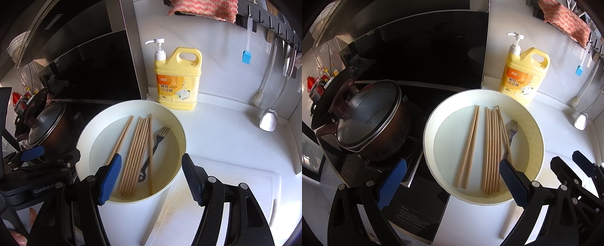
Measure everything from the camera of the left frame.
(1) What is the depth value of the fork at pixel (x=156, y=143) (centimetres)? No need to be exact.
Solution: 30 cm.
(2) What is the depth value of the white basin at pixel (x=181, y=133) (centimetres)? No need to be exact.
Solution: 28 cm.
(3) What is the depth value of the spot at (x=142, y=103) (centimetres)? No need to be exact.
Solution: 35 cm.
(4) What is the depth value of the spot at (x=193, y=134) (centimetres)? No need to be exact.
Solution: 34 cm.
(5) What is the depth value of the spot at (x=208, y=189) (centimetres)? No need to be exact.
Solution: 7 cm.
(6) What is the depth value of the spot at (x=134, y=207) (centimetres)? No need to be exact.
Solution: 23 cm.
